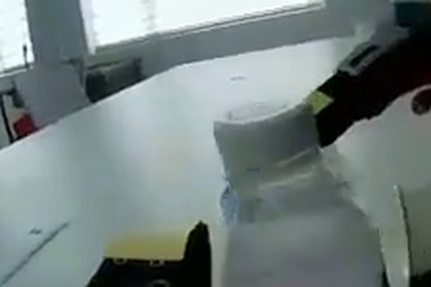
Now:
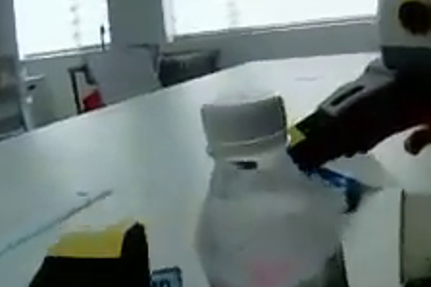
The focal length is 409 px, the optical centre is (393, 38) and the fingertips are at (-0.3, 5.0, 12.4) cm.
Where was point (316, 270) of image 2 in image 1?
out of view
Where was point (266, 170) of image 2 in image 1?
[300, 189]
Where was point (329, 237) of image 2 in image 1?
[375, 250]
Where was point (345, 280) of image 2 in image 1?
out of view
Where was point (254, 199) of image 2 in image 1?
[289, 220]
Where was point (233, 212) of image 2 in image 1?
[266, 236]
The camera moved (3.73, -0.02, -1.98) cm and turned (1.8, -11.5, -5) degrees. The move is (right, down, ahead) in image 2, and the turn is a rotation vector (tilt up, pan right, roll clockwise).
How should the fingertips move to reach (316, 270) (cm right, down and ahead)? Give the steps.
In image 1: out of view, so can't triangulate
Depth by eye ≈ 13.2 cm
Right of the camera ≈ -2.9 cm
Down from the camera ≈ 8.6 cm
From the fingertips = (right, down, depth) − fingertips = (-2.9, 8.6, 13.2) − (-0.3, 5.0, 12.4) = (-2.6, 3.6, 0.8) cm
Is that point where the fingertips would close? no
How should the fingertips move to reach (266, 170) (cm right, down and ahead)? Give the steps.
In image 1: (300, 189)
Lens distortion: significant, but it mostly cancels in the depth
Without the rotation = (300, 189) rotated by (-1.8, 11.5, 5) degrees = (370, 194)
Disparity in x = 370 − 266 = 104 px
Pixels from centre = 370 − 393 = -23 px
Depth = (focal length × move right − pixels from centre × move ahead) / disparity = (409 × 3.73 − (-23) × (-1.98)) / 104 = (1525.57 − 45.54) / 104 = 1480.03 / 104 = 14.2 cm
Right of the camera ≈ -4.8 cm
Down from the camera ≈ 4.9 cm
From the fingertips = (right, down, depth) − fingertips = (-4.8, 4.9, 14.2) − (-0.3, 5.0, 12.4) = (-4.5, -0.1, 1.8) cm
Is that point where the fingertips would close? no
